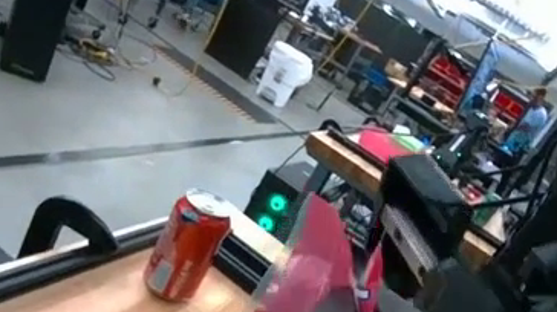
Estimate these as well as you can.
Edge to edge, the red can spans 6.0 cm.
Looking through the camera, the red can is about 53.2 cm away.
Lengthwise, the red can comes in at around 13.1 cm.
